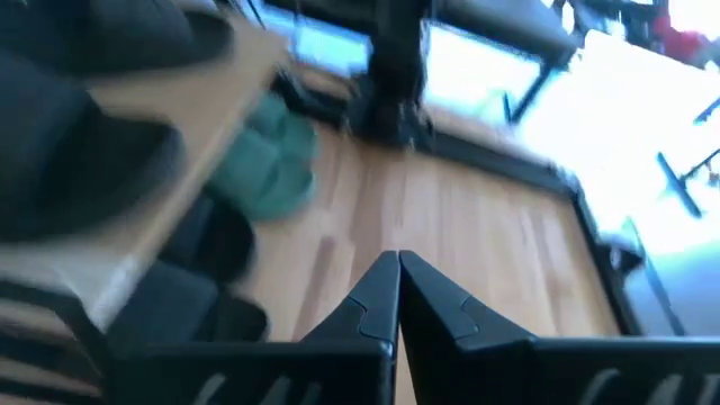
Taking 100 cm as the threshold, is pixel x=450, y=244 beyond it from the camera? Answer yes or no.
no

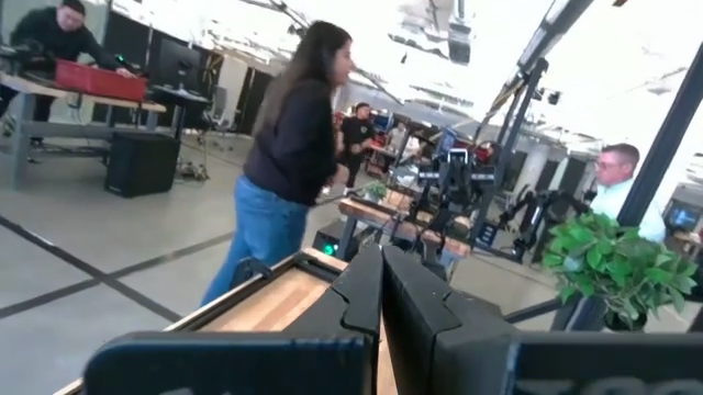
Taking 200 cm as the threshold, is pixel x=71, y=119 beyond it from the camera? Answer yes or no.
yes

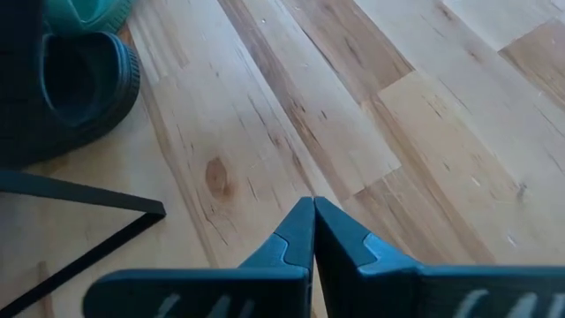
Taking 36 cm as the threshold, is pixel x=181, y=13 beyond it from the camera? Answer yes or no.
no

